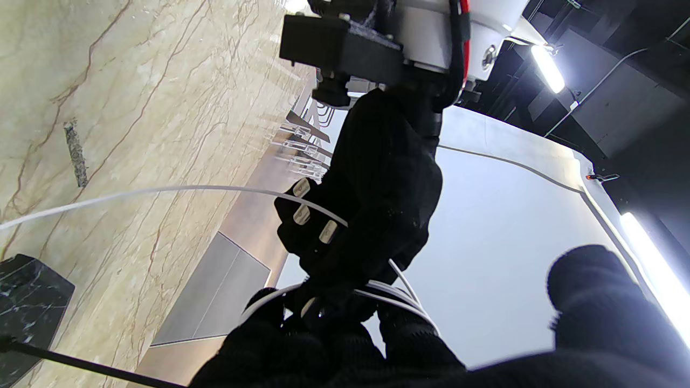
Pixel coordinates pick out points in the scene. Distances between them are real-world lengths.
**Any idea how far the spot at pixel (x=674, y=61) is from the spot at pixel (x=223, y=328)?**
402.6 centimeters

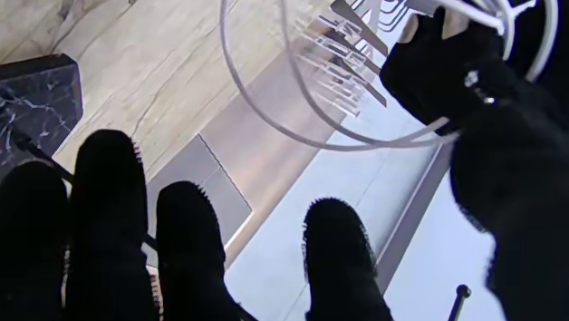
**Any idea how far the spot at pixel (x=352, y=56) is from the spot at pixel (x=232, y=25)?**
48.9 centimeters

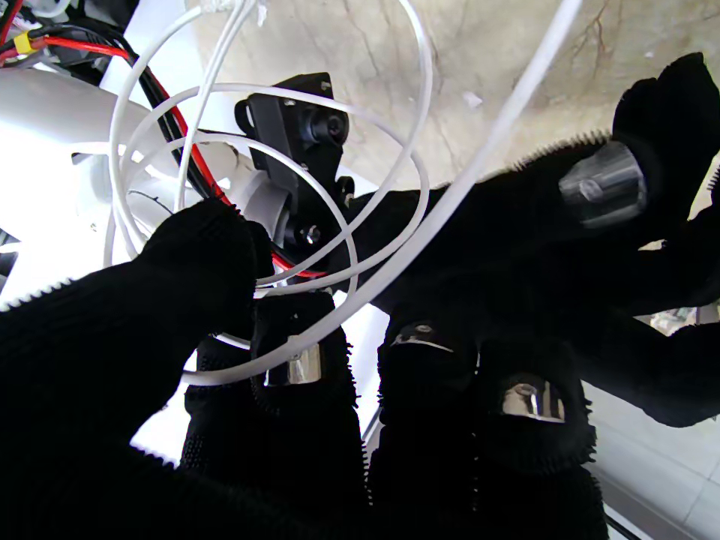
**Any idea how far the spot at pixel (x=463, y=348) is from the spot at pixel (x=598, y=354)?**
6.6 centimeters

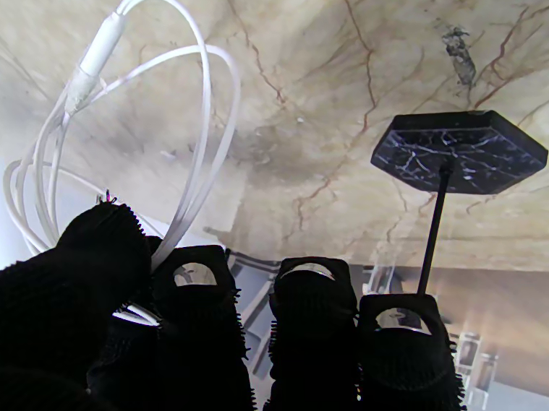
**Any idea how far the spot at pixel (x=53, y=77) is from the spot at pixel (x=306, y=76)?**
23.0 centimeters

